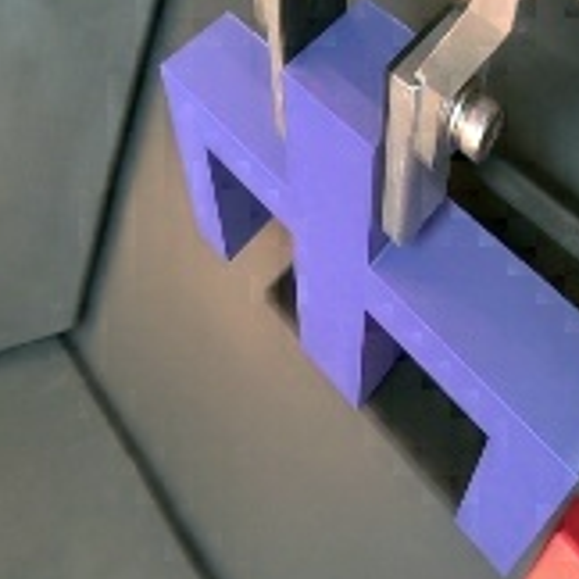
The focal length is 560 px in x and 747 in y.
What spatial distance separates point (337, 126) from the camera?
130mm

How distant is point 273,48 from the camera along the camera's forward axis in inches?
5.47

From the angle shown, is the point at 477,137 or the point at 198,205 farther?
the point at 198,205

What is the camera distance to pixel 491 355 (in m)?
0.135

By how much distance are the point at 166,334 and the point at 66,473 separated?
0.096m

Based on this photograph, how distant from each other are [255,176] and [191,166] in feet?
0.161

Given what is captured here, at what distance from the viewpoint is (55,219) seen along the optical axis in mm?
352

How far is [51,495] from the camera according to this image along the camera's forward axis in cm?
35.1

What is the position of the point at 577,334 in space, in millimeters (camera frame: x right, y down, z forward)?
(72, 8, 136)

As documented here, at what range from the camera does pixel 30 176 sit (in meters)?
0.343

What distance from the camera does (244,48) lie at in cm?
19.1

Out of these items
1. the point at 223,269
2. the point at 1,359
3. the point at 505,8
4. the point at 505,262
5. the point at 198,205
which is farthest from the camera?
the point at 1,359

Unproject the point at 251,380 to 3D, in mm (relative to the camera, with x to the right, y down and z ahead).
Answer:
(-19, 35, 293)

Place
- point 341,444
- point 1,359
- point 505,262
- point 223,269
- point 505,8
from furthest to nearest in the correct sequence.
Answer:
point 1,359 → point 223,269 → point 341,444 → point 505,262 → point 505,8

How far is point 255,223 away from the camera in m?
0.239

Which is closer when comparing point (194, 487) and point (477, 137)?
point (477, 137)

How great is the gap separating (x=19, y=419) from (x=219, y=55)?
27.1 centimetres

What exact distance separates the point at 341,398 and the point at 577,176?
12.4 centimetres

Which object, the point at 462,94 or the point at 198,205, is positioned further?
the point at 198,205

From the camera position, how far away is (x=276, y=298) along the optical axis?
0.232 meters

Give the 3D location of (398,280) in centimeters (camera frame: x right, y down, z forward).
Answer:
(2.9, -0.2, 14.7)

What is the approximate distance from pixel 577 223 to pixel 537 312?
2.6cm

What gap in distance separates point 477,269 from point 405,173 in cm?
3.9
